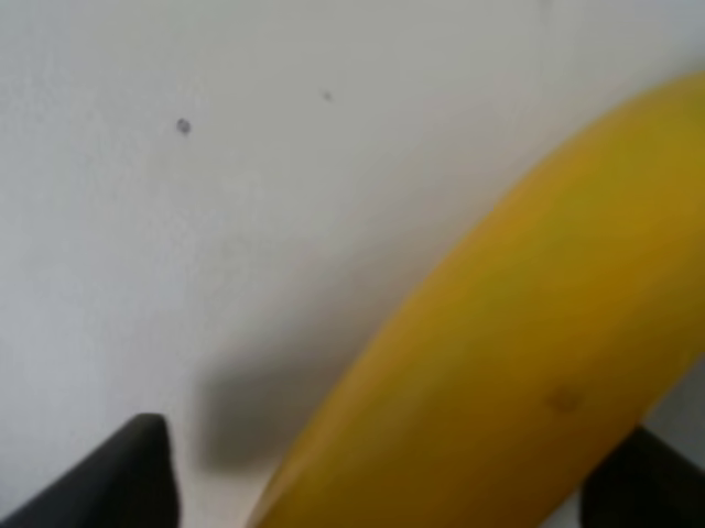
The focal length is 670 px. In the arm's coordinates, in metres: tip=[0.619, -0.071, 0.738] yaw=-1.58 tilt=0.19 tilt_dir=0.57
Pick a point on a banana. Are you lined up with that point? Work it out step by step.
Banana: pixel (496, 364)
Spot straight below the gripper: (368, 431)
Gap right in the image ≈ 0.020 m
Gap up in the image ≈ 0.019 m
Image right, in the arm's axes = (cos(yaw), sin(yaw)) = (cos(-1.58), sin(-1.58)) = (-0.009, -1.000)
Image up, in the arm's axes = (-sin(yaw), cos(yaw)) = (1.000, -0.009)
Move = gap right × image right + gap up × image up = 0.020 × (-0.009, -1.000) + 0.019 × (1.000, -0.009) = (0.019, -0.020) m
New position = tip + move = (0.619, -0.071) + (0.019, -0.020) = (0.638, -0.091) m
Length of the move = √(0.019² + (-0.020)²) = 0.028 m
Lined up (within 0.02 m)? 0.028 ≥ 0.02, so no
